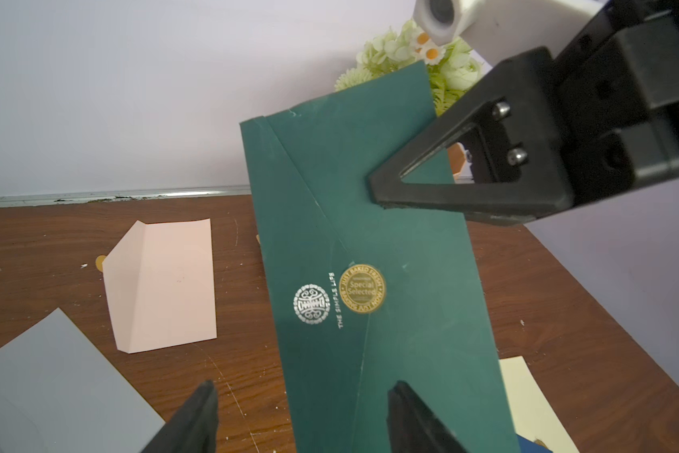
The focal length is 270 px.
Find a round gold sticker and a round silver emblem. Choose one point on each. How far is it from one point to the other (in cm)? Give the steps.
Round gold sticker: pixel (361, 288), depth ~ 15.0 cm
Round silver emblem: pixel (311, 303), depth ~ 15.2 cm
Difference across the image ~ 2.9 cm
Depth difference = 15.2 - 15.0 = 0.2 cm
Straight-line distance = sqrt(difference across the image**2 + depth difference**2) = sqrt(2.9**2 + 0.2**2) = 2.9 cm
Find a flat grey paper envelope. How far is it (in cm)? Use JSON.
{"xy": [31, 388], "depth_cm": 31.2}
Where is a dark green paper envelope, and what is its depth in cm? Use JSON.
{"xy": [373, 347], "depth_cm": 14.8}
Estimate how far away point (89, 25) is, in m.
0.344
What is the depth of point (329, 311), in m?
0.151
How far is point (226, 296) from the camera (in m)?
0.420
